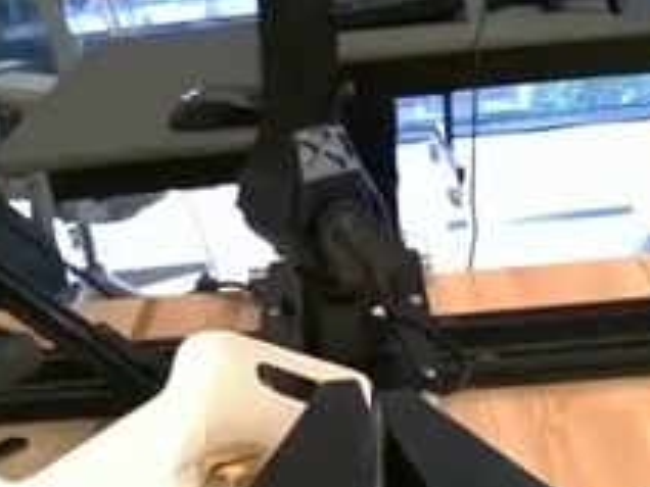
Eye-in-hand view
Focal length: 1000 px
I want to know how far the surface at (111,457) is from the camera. ~0.55 meters
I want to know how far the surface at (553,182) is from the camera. ~3.23 meters
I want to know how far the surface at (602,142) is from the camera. ~3.52 meters
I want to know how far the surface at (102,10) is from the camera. ~3.26 meters
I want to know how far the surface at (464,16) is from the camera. ~1.05 meters
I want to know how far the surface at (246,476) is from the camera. ~0.59 meters
